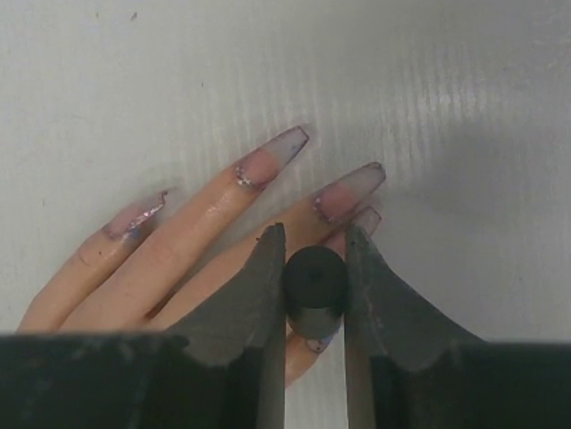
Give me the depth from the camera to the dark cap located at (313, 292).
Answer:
120 mm
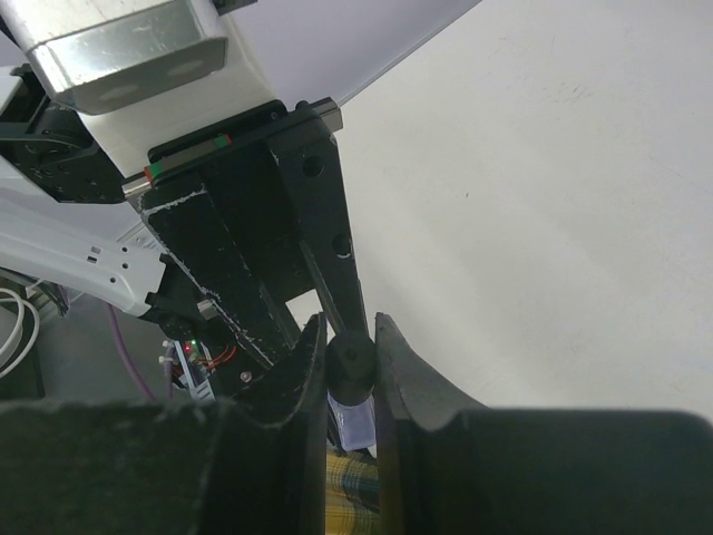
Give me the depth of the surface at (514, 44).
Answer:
644 mm
